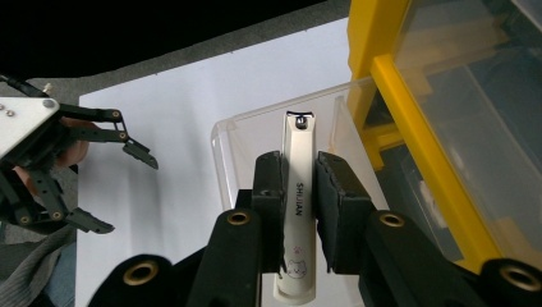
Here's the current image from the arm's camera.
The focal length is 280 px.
> The point at (413, 230) further away than the point at (487, 207)?
No.
> The point at (483, 236) further away than the point at (301, 18)?
No.
> The point at (490, 239) further away than the point at (344, 77)?
No.
> Roughly how far is the point at (344, 77) from the point at (487, 207) in the actual scene in meters?
0.330 m.
